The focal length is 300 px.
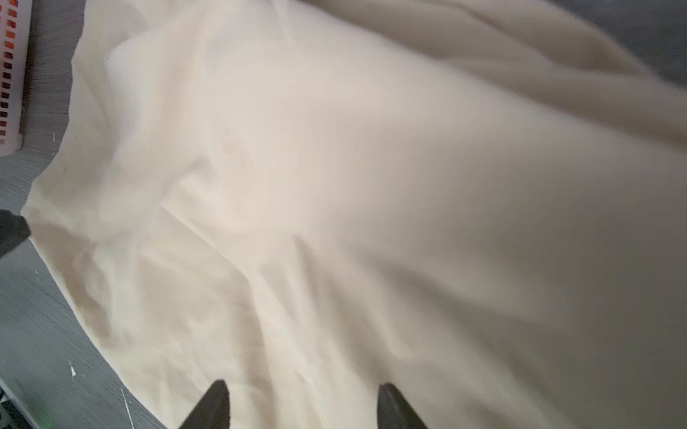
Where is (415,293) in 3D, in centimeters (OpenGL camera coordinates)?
(3.3, -3.6, -15.0)

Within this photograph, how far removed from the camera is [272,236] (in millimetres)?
171

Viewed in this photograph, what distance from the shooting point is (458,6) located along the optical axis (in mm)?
142

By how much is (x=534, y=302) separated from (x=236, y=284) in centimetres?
15.3

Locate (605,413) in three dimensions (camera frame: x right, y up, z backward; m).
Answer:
(0.097, -0.070, -0.125)

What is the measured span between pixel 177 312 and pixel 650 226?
24.7 centimetres

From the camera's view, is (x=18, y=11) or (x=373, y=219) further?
(x=18, y=11)

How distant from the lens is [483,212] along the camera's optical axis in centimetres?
14.0

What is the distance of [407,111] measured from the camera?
0.146 meters

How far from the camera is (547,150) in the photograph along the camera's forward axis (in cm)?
13.2

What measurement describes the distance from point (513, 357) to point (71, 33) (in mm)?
445

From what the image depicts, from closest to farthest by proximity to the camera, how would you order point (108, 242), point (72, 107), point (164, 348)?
point (164, 348)
point (108, 242)
point (72, 107)

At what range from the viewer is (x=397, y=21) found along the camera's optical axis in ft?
0.485

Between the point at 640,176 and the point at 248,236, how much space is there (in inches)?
6.80

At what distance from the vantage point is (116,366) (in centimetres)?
23.1

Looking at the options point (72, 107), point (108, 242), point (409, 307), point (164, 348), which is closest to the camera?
point (409, 307)

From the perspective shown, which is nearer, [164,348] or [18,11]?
[164,348]

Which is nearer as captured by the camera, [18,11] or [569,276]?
[569,276]

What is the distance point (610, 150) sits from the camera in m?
0.125

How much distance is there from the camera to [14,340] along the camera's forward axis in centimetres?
35.4

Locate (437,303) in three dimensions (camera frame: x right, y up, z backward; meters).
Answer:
(0.043, -0.039, -0.147)

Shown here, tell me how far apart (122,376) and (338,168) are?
0.812ft

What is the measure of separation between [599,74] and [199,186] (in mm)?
203
